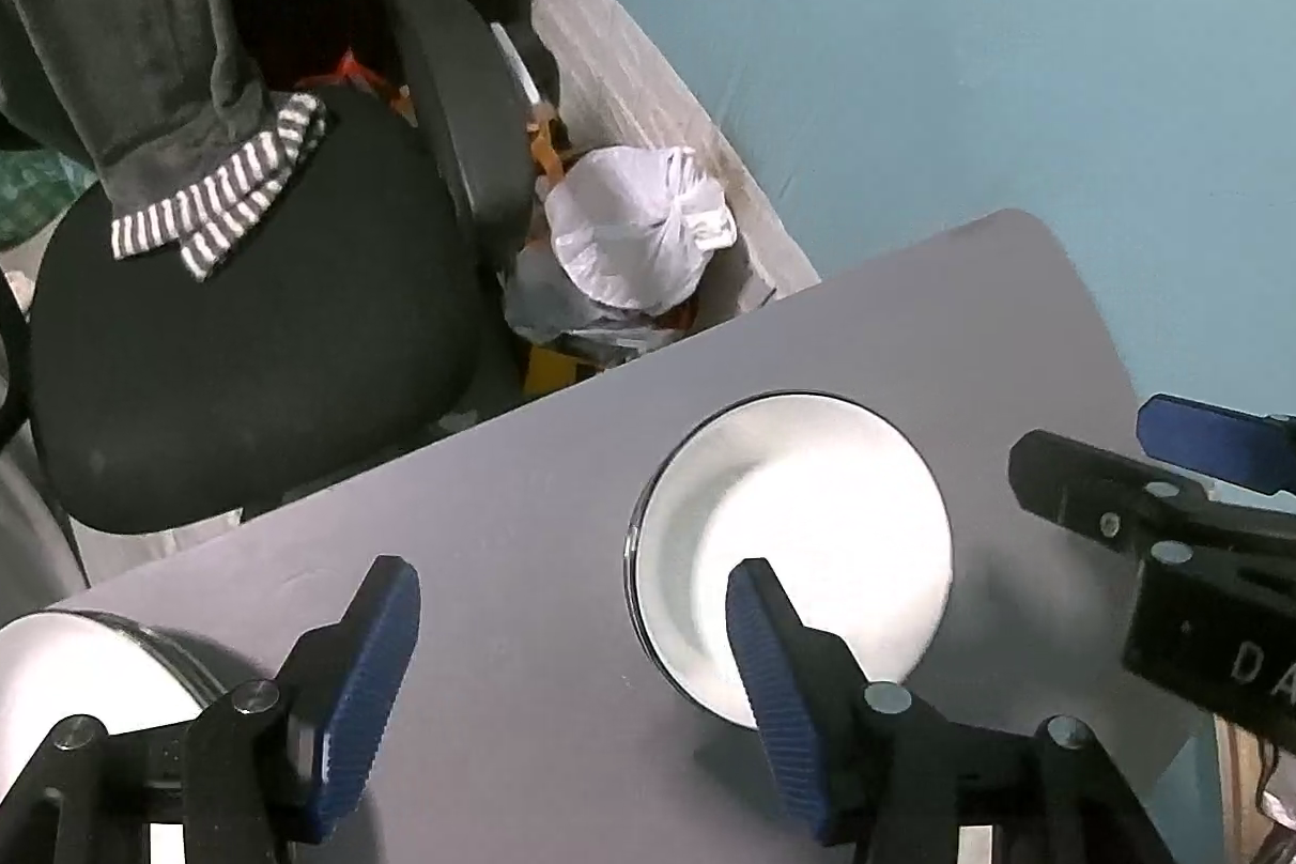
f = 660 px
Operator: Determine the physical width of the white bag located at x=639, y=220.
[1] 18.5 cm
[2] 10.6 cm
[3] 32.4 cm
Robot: 1
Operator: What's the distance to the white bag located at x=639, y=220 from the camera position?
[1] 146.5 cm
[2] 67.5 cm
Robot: 2
